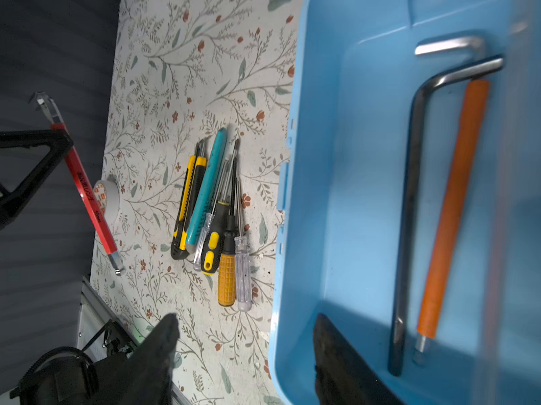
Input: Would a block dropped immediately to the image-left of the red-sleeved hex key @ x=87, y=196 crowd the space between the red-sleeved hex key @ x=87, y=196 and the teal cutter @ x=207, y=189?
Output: no
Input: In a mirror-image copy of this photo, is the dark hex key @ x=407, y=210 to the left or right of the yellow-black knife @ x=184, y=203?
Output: left
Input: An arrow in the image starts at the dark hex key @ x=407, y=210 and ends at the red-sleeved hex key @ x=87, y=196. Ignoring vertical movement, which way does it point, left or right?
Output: left
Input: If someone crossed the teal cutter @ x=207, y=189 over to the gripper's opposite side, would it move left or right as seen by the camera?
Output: right
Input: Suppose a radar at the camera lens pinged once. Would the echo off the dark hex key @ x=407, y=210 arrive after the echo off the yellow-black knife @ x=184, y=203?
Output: no
